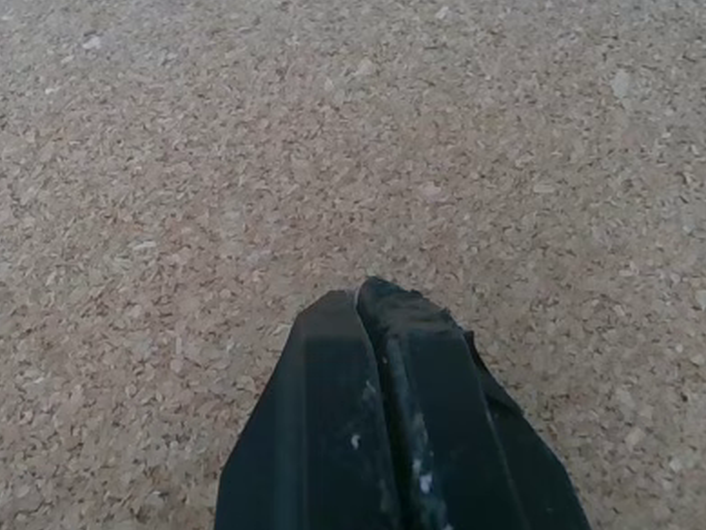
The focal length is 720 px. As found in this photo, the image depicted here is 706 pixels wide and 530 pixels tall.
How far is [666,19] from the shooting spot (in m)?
0.15

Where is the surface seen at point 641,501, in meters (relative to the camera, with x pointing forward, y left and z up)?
(0.091, -0.035, -0.029)

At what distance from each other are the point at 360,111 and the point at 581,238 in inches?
1.86

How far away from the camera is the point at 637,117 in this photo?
0.13 m

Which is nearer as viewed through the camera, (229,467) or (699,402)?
(229,467)

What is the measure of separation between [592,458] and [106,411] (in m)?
0.07

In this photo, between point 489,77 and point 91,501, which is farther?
point 489,77

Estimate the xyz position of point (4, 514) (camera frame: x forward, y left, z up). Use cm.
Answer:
(9.1, 4.6, -3.3)

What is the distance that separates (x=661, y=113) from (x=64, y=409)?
0.373 ft

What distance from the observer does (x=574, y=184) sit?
0.403 ft

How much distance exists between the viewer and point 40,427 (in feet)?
0.32

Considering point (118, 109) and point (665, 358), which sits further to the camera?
point (118, 109)

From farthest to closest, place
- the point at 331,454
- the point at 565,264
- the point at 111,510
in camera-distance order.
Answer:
1. the point at 565,264
2. the point at 111,510
3. the point at 331,454

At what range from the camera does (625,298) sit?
10.9cm

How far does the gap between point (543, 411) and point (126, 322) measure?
62 mm

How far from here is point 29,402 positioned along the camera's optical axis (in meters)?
0.10

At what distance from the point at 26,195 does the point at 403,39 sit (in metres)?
0.08

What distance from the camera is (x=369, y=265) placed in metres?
0.11

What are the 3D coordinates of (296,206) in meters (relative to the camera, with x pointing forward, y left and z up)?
(0.122, 0.010, 0.010)

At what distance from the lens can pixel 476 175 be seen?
0.12 meters

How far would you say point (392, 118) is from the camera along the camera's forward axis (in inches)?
5.28

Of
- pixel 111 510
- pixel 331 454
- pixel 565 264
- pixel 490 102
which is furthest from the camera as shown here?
pixel 490 102

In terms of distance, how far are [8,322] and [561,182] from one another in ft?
0.31
